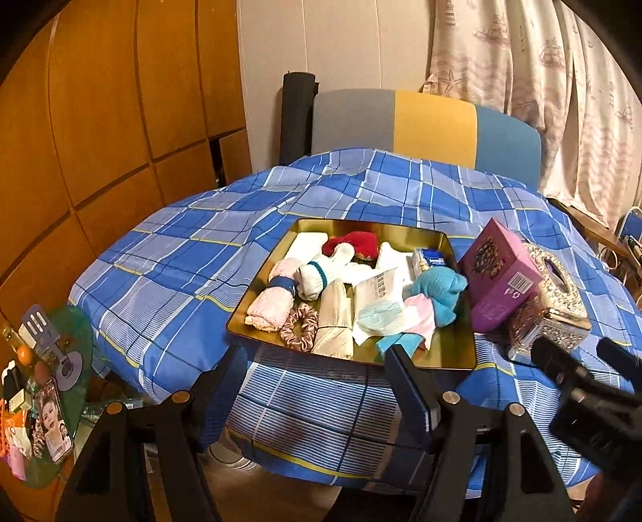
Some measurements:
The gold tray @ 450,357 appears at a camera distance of 10.3 inches.
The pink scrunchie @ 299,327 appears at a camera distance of 12.3 inches.
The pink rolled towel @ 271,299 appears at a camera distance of 12.3 inches.
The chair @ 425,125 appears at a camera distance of 32.9 inches.
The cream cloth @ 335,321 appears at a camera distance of 11.6 inches.
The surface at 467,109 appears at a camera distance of 29.1 inches.
